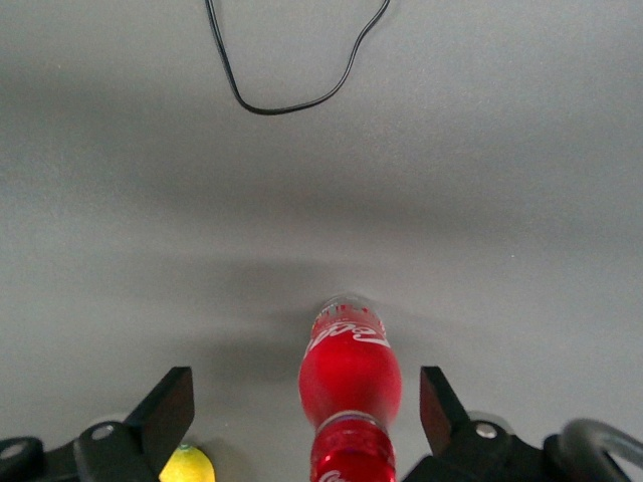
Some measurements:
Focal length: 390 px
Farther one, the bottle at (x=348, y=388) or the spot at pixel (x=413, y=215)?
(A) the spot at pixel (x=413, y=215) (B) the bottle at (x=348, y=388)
(A)
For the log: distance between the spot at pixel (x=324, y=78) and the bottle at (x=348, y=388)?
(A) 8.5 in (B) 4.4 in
(A)
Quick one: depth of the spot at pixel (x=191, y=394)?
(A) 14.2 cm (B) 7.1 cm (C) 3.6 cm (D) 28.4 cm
(A)
